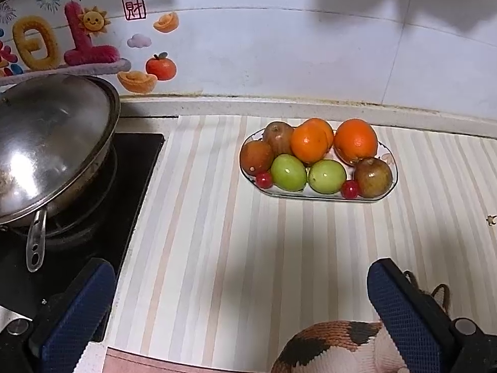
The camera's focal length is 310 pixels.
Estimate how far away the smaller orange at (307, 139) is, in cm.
48.0
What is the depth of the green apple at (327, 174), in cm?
46.9
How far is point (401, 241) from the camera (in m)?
0.438
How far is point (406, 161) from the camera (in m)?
0.543
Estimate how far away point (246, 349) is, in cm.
35.1
